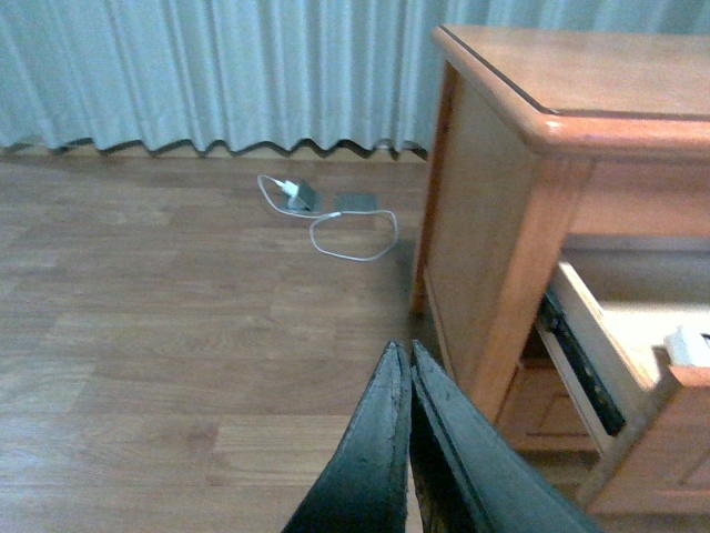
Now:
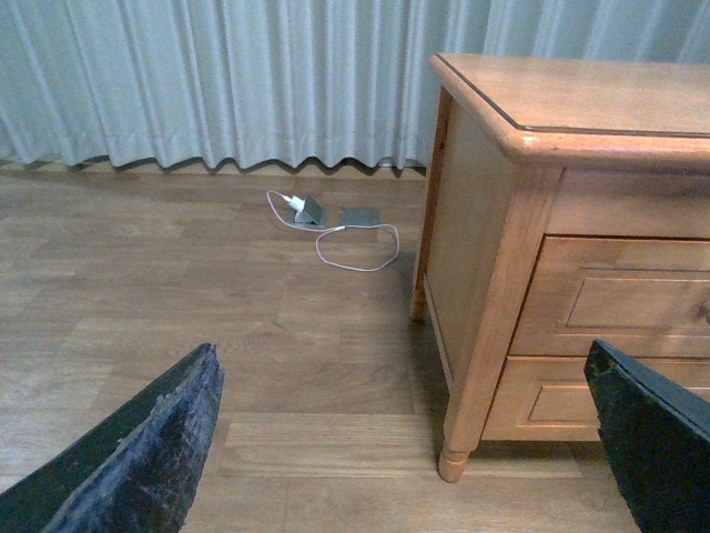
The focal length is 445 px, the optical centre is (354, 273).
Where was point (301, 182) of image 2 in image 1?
[294, 166]
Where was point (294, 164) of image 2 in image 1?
[287, 147]
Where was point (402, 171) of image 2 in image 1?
[400, 153]
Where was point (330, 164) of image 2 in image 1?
[324, 147]
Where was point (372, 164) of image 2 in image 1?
[368, 147]
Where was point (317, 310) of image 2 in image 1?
[312, 302]
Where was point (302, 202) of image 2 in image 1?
[295, 187]
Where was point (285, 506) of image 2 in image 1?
[277, 518]
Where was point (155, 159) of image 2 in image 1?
[142, 141]
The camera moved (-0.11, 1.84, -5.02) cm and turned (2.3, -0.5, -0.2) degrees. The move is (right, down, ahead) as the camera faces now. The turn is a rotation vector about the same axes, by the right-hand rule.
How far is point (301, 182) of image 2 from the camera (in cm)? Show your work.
Same point in image 1: (294, 166)
Lens distortion: small
Corrected for the turn = (294, 166) rotated by (-2.3, 0.5, 0.2) degrees = (299, 185)
Parallax in y = 185 - 182 = 3 px, too small to triangulate
Depth ≈ 161.2 cm
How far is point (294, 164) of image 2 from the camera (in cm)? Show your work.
Same point in image 1: (287, 147)
Lens distortion: small
Corrected for the turn = (287, 147) rotated by (-2.3, 0.5, 0.2) degrees = (292, 166)
Parallax in x = 292 - 294 = -2 px, too small to triangulate
Depth ≈ 163.1 cm
